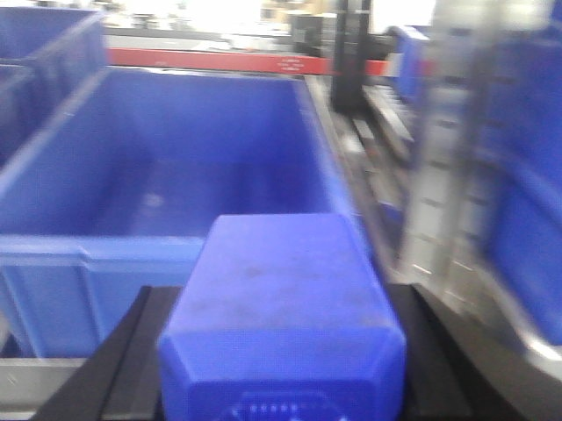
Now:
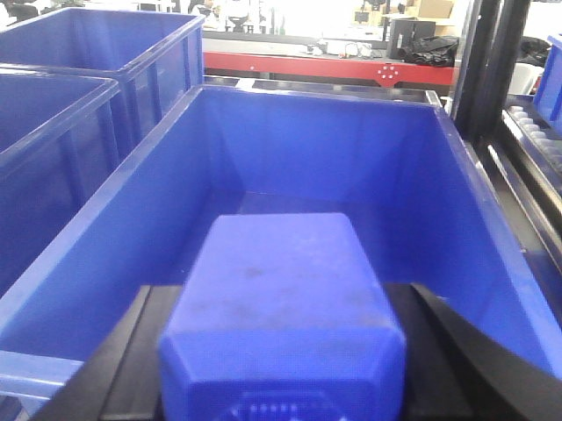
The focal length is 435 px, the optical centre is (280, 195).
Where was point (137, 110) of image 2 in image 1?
[47, 95]
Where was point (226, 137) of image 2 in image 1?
[131, 114]
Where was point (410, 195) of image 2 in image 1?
[290, 154]
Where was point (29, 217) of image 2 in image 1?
out of view
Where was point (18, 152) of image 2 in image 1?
out of view
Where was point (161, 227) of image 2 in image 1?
[79, 184]
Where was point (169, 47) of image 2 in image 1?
[71, 38]
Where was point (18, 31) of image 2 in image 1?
out of view
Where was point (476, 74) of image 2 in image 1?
[344, 58]
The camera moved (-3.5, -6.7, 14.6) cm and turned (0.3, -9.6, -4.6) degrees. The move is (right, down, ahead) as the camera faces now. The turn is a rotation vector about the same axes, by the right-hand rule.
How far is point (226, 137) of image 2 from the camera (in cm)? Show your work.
In image 1: (131, 114)
Lens distortion: small
Without the rotation = (131, 114) rotated by (-0.3, 9.6, 4.6) degrees = (215, 111)
Disparity in y = 111 − 137 = -26 px
Pixels from centre = 111 − 195 = -84 px
Depth = (focal length × move down − pixels from centre × move ahead) ÷ disparity = (435 × (-6.7) − (-84) × 14.6) ÷ (-26) = (-2914.5 − (-1226.4)) ÷ (-26) = -1688.1 ÷ (-26) = 64.9 cm
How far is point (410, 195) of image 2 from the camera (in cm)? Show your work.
In image 1: (290, 154)
Lens distortion: small
Without the rotation = (290, 154) rotated by (-0.3, 9.6, 4.6) degrees = (367, 159)
Disparity in x = 367 − 410 = -43 px
Pixels from centre = 367 − 280 = 87 px
Depth = (focal length × move right − pixels from centre × move ahead) ÷ disparity = (435 × (-3.5) − 87 × 14.6) ÷ (-43) = (-1522.5 − 1270.2) ÷ (-43) = -2792.7 ÷ (-43) = 64.9 cm
